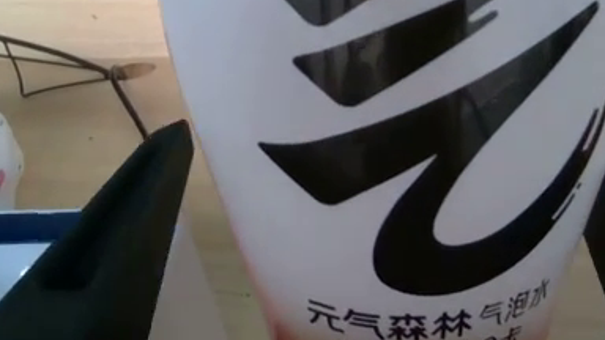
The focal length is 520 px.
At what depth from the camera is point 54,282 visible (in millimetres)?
80

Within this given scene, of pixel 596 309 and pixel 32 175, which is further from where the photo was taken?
pixel 32 175

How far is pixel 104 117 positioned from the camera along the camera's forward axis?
41.5 centimetres

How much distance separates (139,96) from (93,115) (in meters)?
0.040

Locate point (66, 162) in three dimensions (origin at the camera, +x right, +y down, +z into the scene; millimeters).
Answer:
(-158, -5, 360)

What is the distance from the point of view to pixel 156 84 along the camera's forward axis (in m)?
0.466

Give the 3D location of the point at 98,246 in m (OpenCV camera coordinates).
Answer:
(-0.033, 0.012, 0.087)

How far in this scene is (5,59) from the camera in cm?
56.6

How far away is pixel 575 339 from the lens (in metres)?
0.182

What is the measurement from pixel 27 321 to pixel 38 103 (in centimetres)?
43.9

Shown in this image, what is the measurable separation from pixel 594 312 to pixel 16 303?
193mm

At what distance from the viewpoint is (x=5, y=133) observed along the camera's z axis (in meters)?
0.287

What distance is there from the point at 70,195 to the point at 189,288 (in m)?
0.197

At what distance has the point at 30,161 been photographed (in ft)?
1.221

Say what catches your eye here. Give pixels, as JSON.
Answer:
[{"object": "white-label bottle", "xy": [419, 188]}]

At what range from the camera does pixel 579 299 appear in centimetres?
19.7
